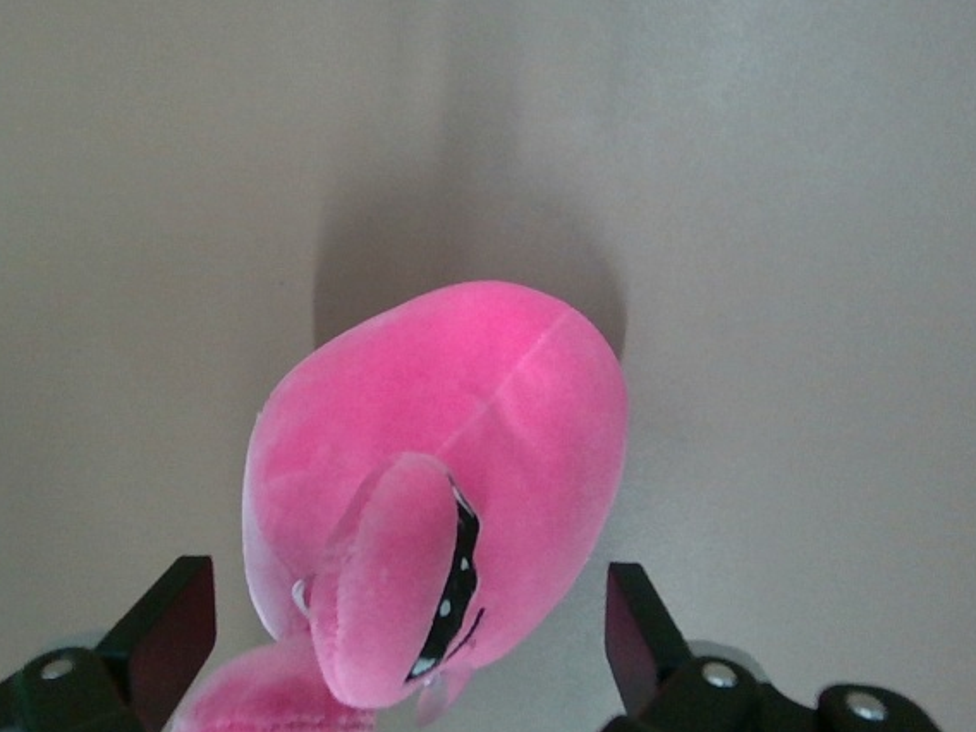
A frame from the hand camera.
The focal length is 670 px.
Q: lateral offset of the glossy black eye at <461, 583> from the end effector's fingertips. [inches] right: 0.5
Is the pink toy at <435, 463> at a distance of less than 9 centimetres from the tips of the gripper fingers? Yes.
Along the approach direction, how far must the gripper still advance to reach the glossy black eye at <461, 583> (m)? 0.013
